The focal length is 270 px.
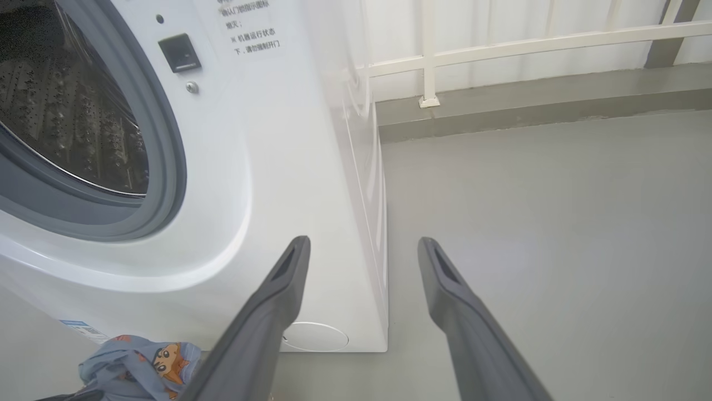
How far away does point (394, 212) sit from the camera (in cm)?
70.5

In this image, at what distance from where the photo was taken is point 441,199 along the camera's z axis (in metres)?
0.708

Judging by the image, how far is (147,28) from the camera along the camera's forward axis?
168mm

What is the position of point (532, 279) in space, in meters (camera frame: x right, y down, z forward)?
(0.321, 0.141, 0.493)

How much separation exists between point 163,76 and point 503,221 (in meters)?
0.648

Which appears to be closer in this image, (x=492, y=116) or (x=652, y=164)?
(x=652, y=164)

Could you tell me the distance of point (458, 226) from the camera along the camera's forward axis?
2.051ft

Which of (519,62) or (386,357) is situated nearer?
(386,357)

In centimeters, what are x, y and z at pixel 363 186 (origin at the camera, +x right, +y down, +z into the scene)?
(0.6, -1.7, 28.5)

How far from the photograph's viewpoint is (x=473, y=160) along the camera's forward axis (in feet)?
2.648

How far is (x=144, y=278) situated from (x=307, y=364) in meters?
0.284

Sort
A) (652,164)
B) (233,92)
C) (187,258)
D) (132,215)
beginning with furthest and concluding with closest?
(652,164), (187,258), (132,215), (233,92)

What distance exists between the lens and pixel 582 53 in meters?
0.902

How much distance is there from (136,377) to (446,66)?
111.3 cm

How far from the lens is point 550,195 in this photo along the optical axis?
0.645m

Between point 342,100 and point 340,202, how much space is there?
0.082 m

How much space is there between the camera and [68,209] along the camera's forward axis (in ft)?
1.048

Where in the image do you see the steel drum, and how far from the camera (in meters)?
(72, 123), 0.427 meters
